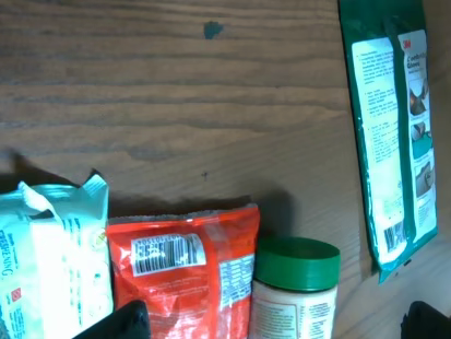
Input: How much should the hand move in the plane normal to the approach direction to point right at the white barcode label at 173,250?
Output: Shift 59 millimeters left and 50 millimeters down.
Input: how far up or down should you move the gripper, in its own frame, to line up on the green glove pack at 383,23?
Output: Approximately 71 millimeters up.
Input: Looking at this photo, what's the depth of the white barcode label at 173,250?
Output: Roughly 211 millimeters.
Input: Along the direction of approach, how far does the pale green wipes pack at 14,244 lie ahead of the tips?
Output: Approximately 60 millimeters.
